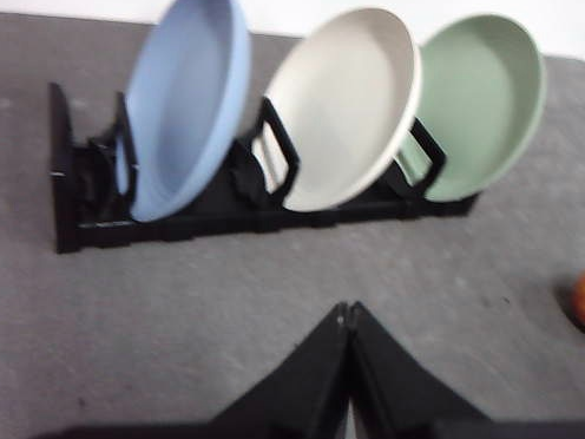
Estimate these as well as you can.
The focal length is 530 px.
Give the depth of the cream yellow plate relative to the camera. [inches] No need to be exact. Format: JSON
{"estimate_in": 20}
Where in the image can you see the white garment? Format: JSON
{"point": null}
